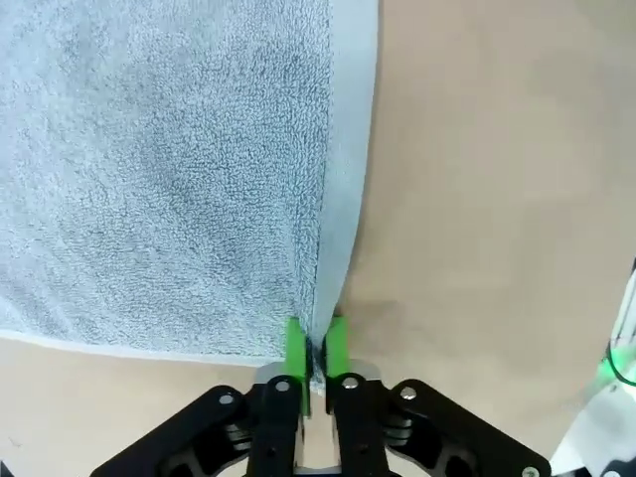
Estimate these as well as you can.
Operator: Depth estimate for the desk at pixel x=497, y=199, please. Measure in cm. Answer in a sentence.
Robot: It's 13.2 centimeters away.
Operator: Is the surface at x=292, y=414 nearer to the camera than the surface at x=497, y=378, or the other way round? Answer in a sentence.
Robot: The surface at x=292, y=414 is closest.
Operator: What's the straight distance from the desk at pixel x=497, y=199 over to the surface at x=23, y=102 in cm? Tell me briefly.
Robot: Roughly 22.8 centimeters.
Operator: Depth to the surface at x=374, y=131, please. Measure in cm. Tell me briefly.
Robot: Somewhere near 12.8 centimeters.
Operator: Does the camera see the surface at x=43, y=211 at a greater distance than the surface at x=454, y=108? True or false?
Robot: true
Operator: Depth to the surface at x=609, y=259, please. Measure in cm. Tell me briefly.
Robot: Close to 13.6 centimeters.
